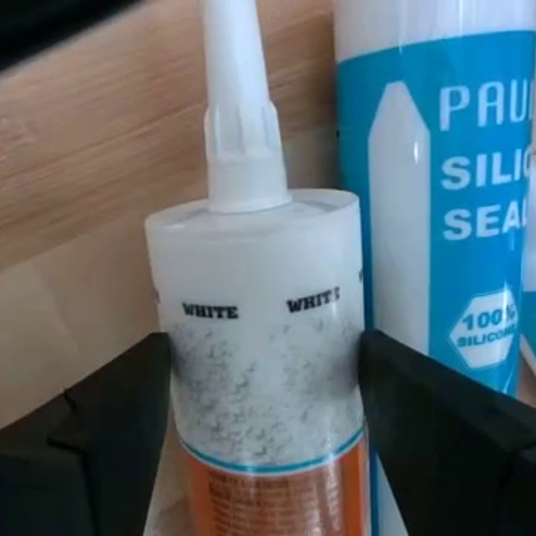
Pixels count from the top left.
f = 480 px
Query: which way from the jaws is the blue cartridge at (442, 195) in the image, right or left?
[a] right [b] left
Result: a
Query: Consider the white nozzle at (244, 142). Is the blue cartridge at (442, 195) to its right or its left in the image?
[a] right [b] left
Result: a
